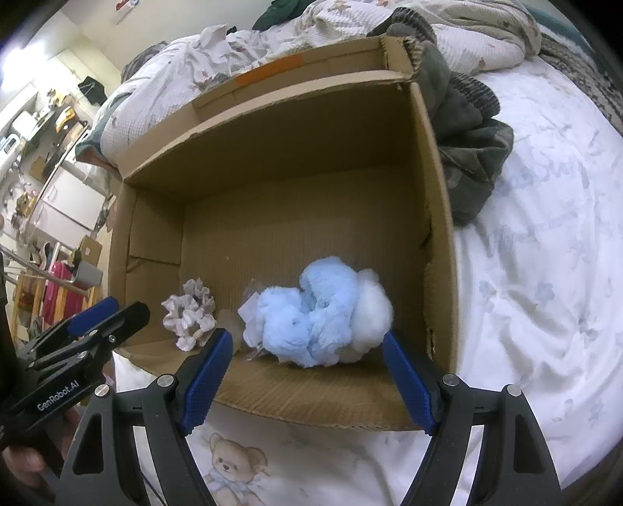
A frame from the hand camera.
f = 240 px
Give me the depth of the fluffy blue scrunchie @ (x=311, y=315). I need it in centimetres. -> Approximately 14.7 cm.
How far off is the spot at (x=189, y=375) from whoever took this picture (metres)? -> About 0.076 m.
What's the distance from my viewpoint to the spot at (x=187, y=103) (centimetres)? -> Roughly 26.5 cm.
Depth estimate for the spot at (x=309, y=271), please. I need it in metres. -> That's 0.169 m.
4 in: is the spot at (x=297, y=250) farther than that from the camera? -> yes
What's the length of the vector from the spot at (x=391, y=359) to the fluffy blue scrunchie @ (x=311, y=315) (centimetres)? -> Looks like 6.0 cm.
